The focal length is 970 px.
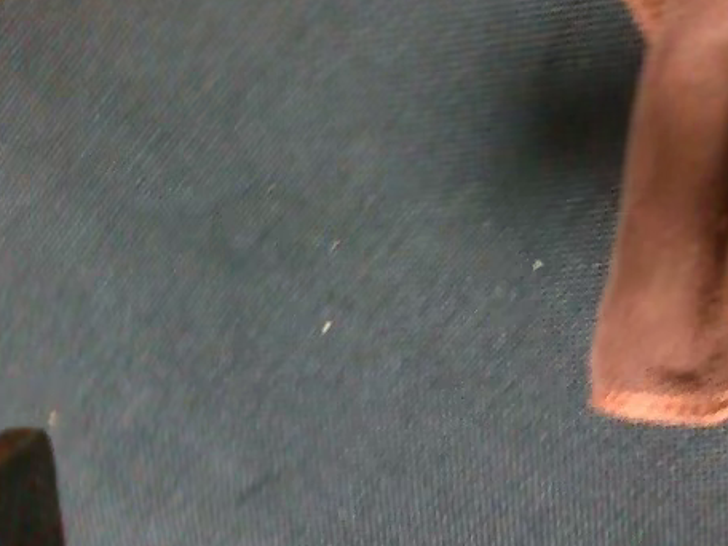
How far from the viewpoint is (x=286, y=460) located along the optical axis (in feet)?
0.931

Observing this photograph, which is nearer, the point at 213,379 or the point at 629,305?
the point at 629,305

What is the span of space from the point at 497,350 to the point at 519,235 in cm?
3.3

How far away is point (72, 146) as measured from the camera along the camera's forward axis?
0.859ft

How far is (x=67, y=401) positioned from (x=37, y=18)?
4.23 inches

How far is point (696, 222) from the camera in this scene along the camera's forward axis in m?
0.207

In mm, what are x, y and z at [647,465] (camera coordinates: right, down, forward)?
(80, 54, 274)

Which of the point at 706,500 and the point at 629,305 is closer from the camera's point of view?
the point at 629,305

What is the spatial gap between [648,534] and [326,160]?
14.1cm

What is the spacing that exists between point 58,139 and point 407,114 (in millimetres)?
94

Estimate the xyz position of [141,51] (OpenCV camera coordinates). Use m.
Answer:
(-0.058, -0.057, 0.253)

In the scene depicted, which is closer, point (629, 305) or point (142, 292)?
point (629, 305)

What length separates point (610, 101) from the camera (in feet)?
0.804

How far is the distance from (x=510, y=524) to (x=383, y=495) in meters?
0.037

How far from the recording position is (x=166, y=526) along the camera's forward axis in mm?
294

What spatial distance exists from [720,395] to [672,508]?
8.5 centimetres

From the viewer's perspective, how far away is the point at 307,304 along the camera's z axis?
26.9 centimetres

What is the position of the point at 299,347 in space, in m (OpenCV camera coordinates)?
(-0.018, 0.021, 0.273)

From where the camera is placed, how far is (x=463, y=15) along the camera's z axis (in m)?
0.242

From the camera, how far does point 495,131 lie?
25.0 cm

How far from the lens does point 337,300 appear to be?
0.268 meters
